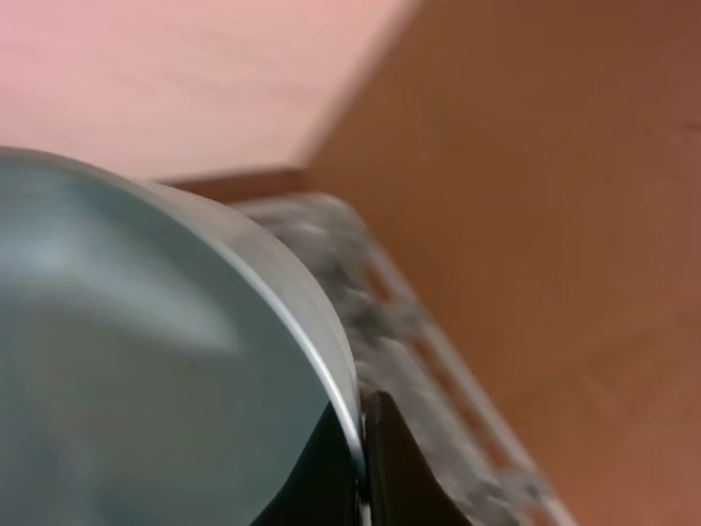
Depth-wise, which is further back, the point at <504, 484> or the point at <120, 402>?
the point at <504, 484>

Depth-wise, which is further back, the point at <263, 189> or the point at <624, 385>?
the point at <263, 189>

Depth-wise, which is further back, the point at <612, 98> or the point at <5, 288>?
the point at <612, 98>

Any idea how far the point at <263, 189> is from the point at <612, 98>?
0.38 metres

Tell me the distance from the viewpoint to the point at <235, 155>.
0.54 metres

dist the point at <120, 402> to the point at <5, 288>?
0.04 metres

